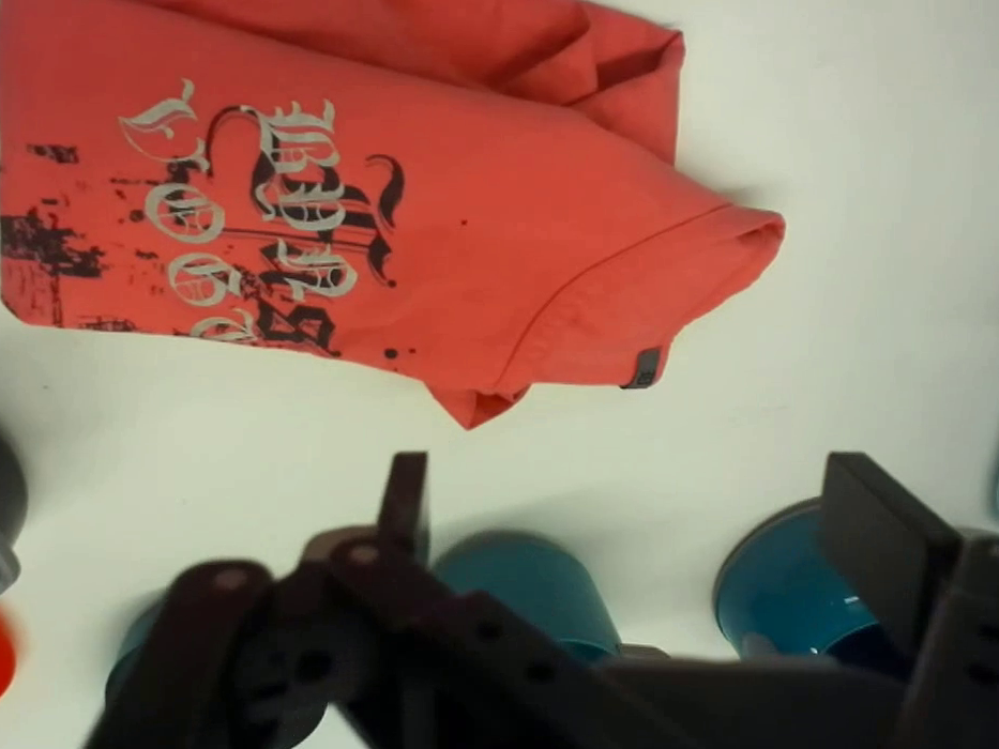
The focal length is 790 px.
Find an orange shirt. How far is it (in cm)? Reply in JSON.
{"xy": [353, 180], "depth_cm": 27.7}
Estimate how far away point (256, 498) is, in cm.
39.0
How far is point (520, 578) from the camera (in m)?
0.392
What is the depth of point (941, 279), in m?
0.397
